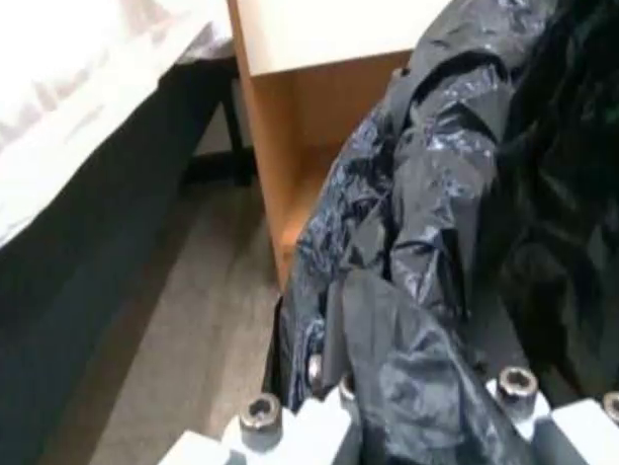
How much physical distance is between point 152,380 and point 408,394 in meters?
0.72

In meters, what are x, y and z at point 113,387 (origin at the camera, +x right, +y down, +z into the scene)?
(-0.288, 0.173, 0.753)

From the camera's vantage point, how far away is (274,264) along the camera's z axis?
2.958 feet

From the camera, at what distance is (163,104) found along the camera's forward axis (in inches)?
26.14

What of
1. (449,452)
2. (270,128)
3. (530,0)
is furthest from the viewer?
(270,128)

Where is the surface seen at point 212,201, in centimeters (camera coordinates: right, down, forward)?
(-20.7, -5.0, 111.0)

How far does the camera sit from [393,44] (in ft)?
2.14

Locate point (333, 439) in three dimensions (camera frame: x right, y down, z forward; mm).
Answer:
(4, 27, 85)

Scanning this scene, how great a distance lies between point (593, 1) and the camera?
14.5cm

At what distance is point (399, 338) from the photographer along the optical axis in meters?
0.09

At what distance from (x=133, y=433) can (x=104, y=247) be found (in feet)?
0.86

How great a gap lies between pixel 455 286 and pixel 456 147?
0.03m

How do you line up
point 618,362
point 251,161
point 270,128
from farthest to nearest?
point 251,161, point 270,128, point 618,362

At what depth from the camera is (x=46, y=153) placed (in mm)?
364

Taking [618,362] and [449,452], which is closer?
[449,452]

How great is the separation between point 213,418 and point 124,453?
11.7 centimetres

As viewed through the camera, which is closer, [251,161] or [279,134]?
[279,134]

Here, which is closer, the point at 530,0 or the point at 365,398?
the point at 365,398

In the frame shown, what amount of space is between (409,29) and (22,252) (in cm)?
47.6

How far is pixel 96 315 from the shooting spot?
49.4 centimetres

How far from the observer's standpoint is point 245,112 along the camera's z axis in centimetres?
111.3

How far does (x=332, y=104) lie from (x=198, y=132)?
325 mm

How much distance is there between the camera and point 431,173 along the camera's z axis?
112 millimetres
